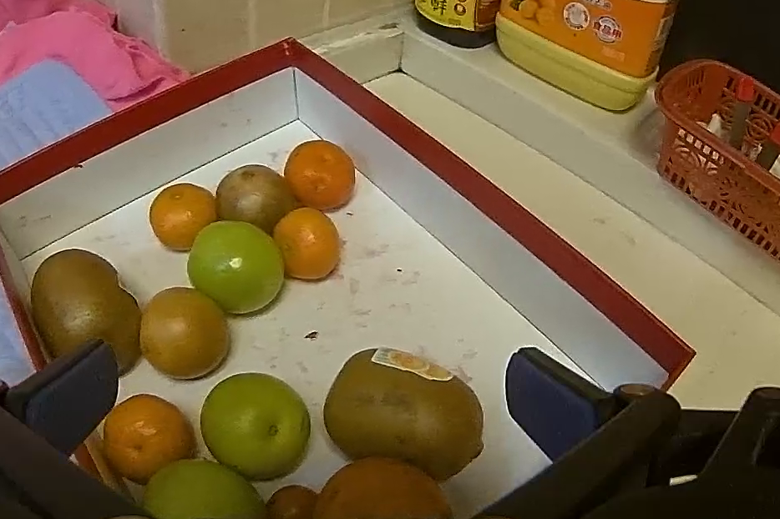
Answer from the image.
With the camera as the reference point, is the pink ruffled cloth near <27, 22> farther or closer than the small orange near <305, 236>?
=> farther
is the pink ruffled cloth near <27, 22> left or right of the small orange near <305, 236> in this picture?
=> left
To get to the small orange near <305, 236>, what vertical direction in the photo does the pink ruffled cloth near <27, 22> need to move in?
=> down
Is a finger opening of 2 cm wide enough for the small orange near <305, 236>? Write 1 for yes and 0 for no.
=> 0
